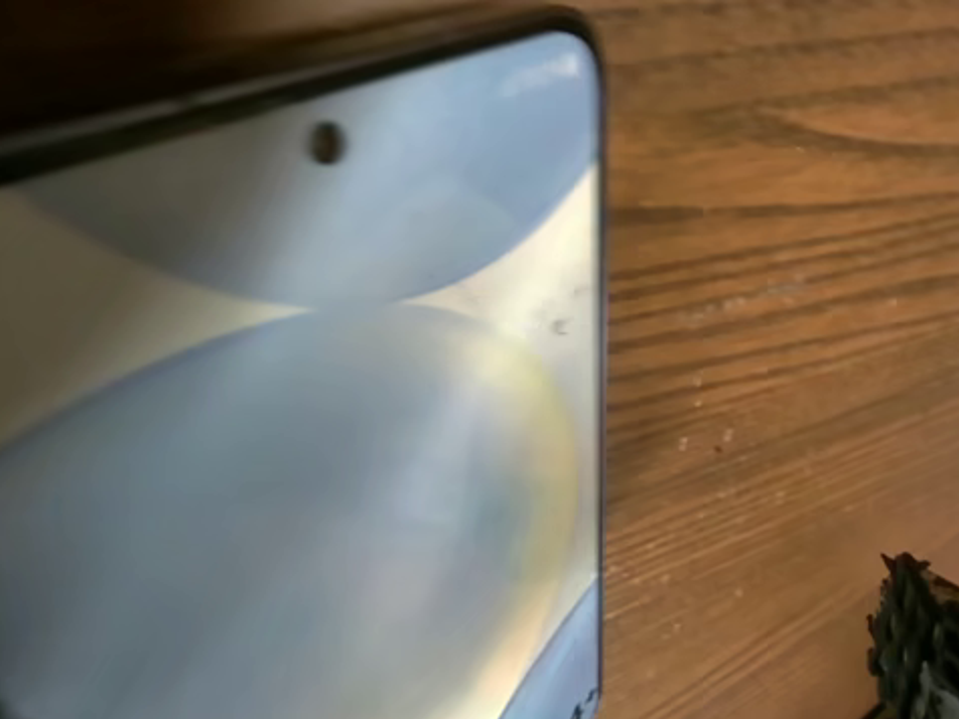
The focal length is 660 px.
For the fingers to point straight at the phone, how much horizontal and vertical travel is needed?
3.2 cm to the left and 5.1 cm up.
